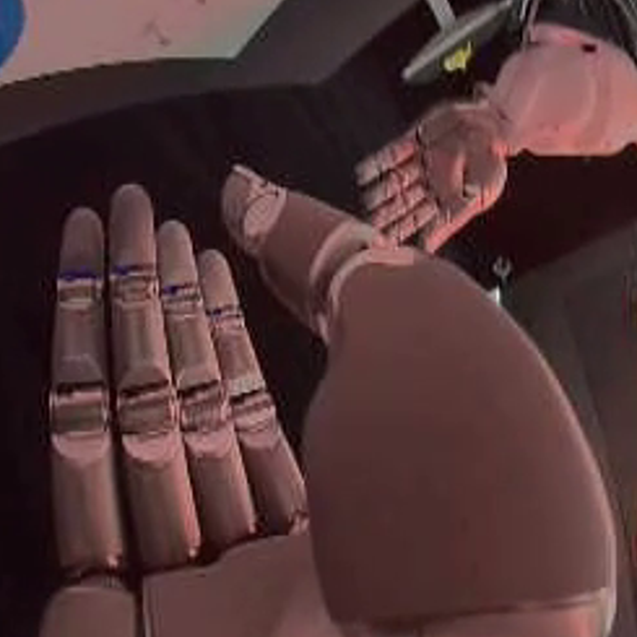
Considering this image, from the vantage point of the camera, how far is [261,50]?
0.395 m

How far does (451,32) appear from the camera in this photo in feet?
4.429

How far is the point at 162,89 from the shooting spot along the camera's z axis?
31.5 cm

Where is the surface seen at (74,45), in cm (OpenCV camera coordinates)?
(-16.3, -14.7, 17.4)

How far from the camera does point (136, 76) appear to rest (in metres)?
0.262

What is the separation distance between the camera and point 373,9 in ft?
1.615

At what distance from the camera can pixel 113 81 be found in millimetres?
242

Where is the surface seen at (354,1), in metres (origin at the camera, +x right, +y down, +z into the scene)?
(0.052, -0.365, 0.426)

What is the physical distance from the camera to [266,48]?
0.397 m

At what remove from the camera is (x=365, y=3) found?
1.498ft

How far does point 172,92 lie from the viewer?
33.4cm
